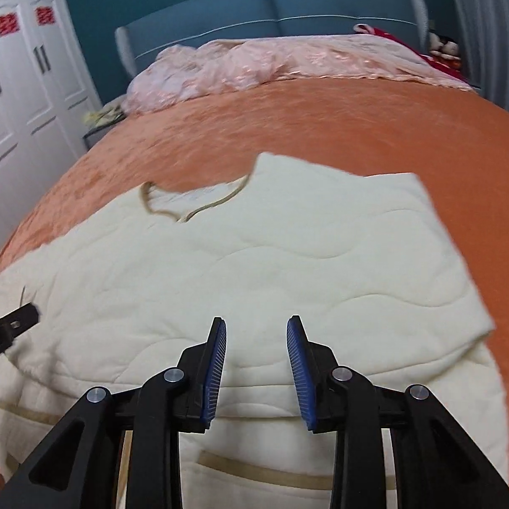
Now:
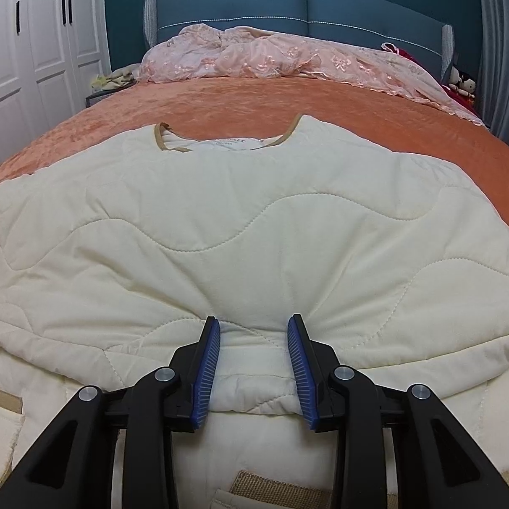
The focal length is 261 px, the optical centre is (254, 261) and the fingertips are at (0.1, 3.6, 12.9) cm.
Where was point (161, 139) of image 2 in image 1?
[147, 199]
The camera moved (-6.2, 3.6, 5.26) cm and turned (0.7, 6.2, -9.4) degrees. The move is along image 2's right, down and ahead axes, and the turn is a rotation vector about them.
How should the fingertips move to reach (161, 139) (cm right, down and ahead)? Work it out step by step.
In image 1: (147, 199)
Lens distortion: too large to triangulate
Depth by eye: about 26.9 cm
Right of the camera: about -10.9 cm
Down from the camera: about -14.4 cm
From the fingertips = (right, down, depth) - fingertips = (-10.9, -14.4, 26.9) - (0.1, 3.6, 12.9) = (-11.0, -18.0, 14.0) cm
Is that point where the fingertips would close? no
